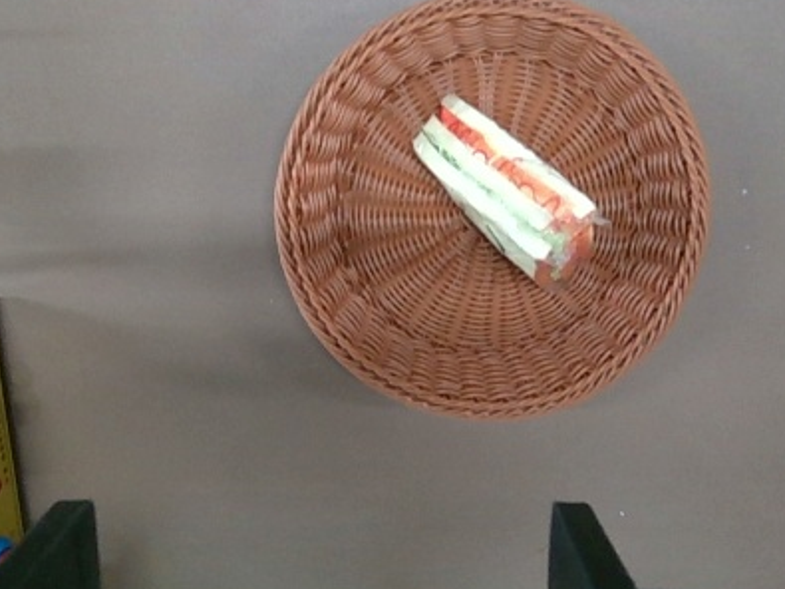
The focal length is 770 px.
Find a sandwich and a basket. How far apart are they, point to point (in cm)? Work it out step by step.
Sandwich: pixel (505, 190), depth ~ 47.8 cm
Basket: pixel (364, 279), depth ~ 58.0 cm
Offset across the image ~ 10.7 cm
Depth offset = 58.0 - 47.8 = 10.2 cm
Straight-line distance = sqrt(offset across the image**2 + depth offset**2) = sqrt(10.7**2 + 10.2**2) = 14.8 cm
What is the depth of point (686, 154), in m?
0.51
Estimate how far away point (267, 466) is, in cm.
63.1
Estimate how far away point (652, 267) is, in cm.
55.2
